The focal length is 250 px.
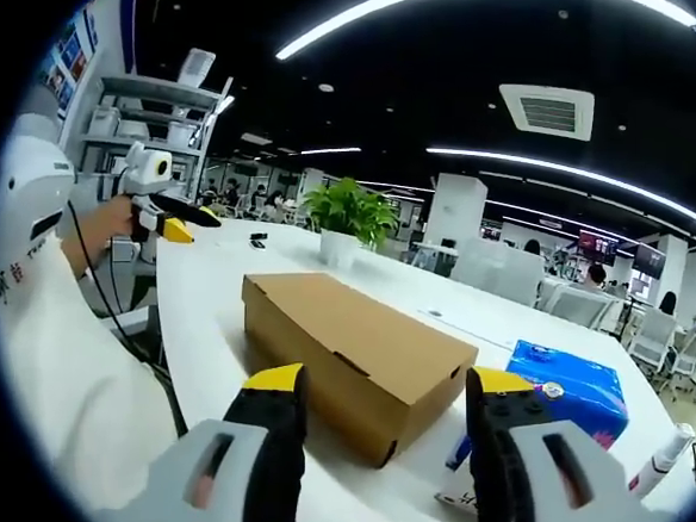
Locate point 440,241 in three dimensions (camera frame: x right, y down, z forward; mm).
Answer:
(1855, -396, 4807)

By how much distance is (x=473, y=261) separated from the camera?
1173 millimetres

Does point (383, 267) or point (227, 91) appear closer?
point (383, 267)

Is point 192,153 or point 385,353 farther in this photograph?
point 192,153

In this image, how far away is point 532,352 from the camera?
18.3cm

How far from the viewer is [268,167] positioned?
17.513 ft

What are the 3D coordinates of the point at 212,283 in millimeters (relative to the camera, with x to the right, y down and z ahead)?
(-310, 51, 511)

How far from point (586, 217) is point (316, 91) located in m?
6.025

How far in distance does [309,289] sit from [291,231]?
1.373 meters

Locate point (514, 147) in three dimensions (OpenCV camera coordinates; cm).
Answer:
(241.3, -170.6, 283.1)

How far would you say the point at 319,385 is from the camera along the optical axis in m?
0.223

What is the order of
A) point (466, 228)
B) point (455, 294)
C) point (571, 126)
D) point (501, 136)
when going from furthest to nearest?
point (466, 228) → point (501, 136) → point (571, 126) → point (455, 294)

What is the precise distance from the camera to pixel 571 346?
491mm

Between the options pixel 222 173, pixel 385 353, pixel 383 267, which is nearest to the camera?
pixel 385 353

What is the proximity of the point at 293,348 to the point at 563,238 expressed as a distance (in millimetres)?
5980

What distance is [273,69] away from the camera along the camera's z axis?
2.562m

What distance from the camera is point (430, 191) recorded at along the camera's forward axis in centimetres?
497.5

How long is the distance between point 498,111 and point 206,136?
3.132 meters

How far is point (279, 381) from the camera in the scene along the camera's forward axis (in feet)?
0.295

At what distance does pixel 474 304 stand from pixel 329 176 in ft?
16.514

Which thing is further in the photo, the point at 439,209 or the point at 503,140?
the point at 439,209

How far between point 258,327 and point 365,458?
0.218 metres

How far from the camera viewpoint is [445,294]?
86.9 centimetres
